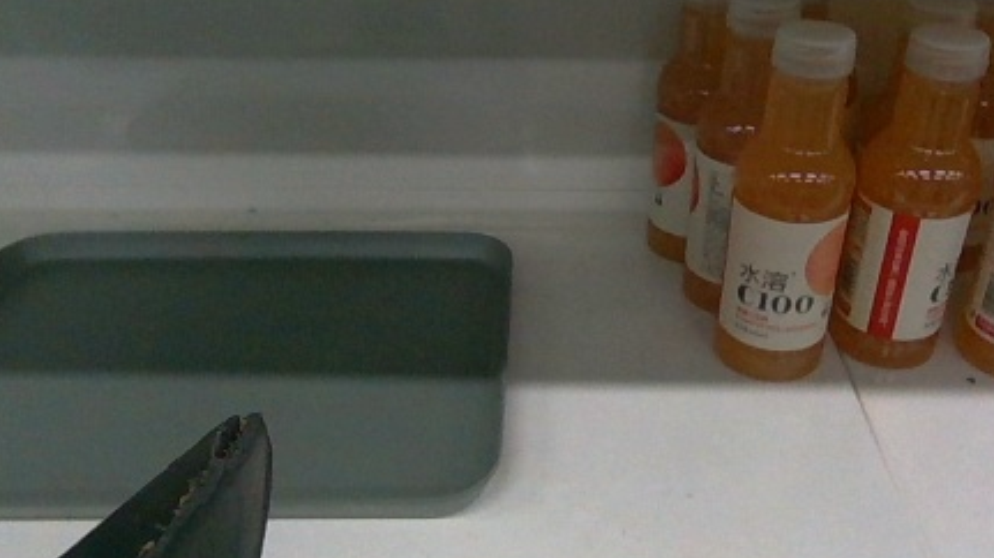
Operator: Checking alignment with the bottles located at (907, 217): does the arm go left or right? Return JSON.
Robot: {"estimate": "right"}
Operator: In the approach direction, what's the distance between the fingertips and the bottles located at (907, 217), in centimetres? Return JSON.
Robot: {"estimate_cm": 34.6}
